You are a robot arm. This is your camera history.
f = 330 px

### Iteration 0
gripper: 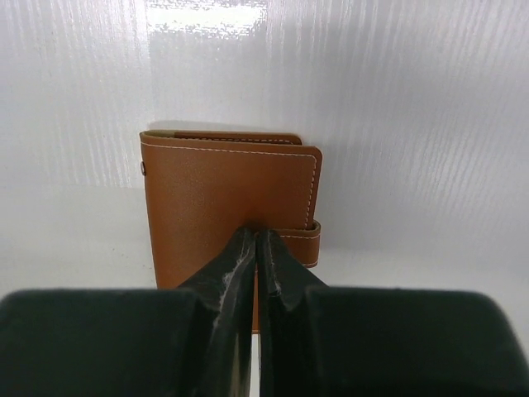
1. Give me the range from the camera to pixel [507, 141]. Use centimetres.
about 14.7 cm

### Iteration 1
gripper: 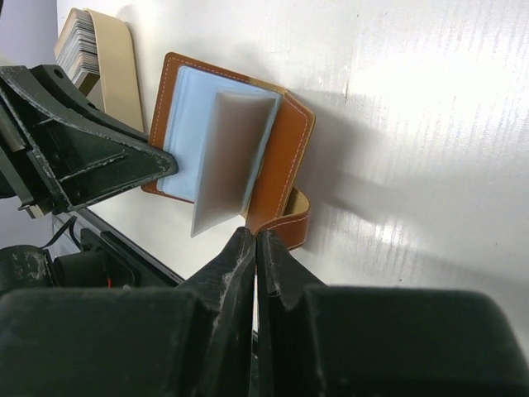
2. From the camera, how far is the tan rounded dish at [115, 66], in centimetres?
about 34.5 cm
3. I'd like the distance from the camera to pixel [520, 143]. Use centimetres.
about 13.7 cm
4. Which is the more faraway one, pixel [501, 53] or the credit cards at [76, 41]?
the credit cards at [76, 41]

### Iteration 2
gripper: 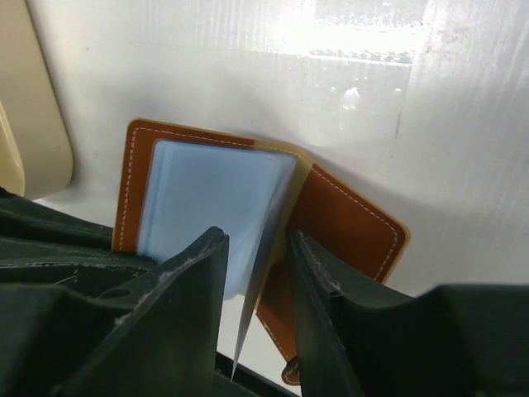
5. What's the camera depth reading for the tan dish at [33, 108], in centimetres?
about 24.1 cm
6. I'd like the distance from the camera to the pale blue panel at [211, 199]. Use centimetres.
about 15.2 cm
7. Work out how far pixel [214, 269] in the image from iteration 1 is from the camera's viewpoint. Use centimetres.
about 9.3 cm

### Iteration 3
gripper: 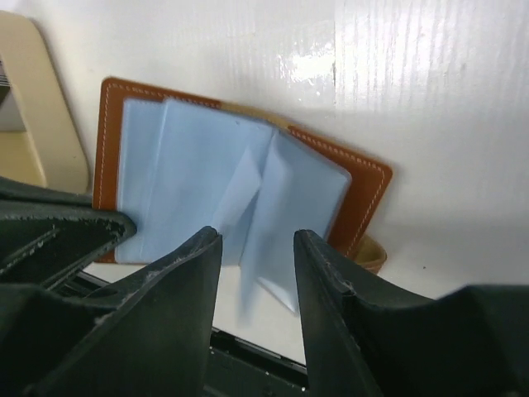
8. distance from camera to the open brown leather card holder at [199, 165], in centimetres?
about 16.6 cm
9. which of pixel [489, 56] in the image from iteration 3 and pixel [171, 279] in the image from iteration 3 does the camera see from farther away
pixel [489, 56] in the image from iteration 3

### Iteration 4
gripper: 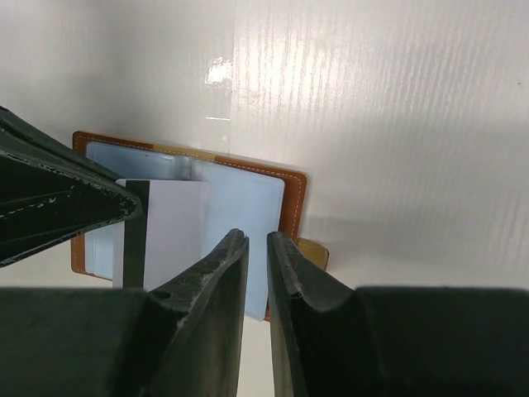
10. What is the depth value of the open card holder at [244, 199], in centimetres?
about 20.3 cm
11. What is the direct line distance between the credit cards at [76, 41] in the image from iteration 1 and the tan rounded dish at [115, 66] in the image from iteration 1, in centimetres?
about 4.3 cm

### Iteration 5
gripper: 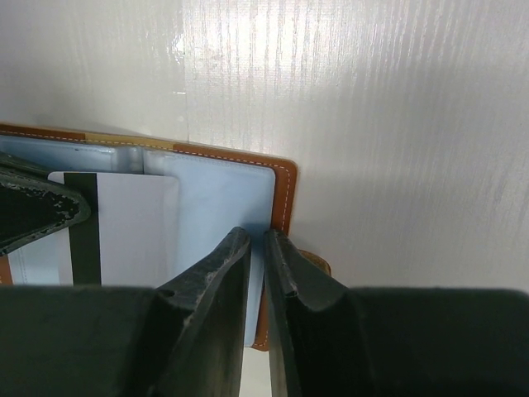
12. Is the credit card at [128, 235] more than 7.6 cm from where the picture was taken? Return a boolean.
true
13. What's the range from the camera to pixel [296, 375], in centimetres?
about 6.1 cm
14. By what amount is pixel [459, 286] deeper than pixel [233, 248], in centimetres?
about 2.9 cm
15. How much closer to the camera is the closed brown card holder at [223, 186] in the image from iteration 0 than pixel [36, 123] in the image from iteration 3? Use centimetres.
13.5 cm
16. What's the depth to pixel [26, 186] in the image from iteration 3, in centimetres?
about 17.8 cm
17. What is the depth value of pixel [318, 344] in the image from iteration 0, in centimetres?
about 3.0 cm
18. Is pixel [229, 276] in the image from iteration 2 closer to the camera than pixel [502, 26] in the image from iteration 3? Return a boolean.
false
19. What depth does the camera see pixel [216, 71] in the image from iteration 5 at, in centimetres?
about 13.8 cm
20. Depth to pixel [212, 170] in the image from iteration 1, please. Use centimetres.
about 20.3 cm
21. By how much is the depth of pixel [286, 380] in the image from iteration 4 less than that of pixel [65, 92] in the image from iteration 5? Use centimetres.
8.5 cm
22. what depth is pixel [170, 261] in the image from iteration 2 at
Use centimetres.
about 10.0 cm
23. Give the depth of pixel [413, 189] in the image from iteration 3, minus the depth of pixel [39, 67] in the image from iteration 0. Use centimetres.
2.3 cm
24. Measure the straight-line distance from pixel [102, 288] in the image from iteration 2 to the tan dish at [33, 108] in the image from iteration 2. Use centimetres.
about 16.9 cm
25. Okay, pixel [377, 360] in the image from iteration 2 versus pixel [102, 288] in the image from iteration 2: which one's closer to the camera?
pixel [377, 360] in the image from iteration 2
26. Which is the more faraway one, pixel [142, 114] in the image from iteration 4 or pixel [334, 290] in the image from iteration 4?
pixel [142, 114] in the image from iteration 4
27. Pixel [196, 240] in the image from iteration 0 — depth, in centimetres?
about 15.2 cm
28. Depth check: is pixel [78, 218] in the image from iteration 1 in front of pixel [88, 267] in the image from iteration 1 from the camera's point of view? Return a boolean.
false
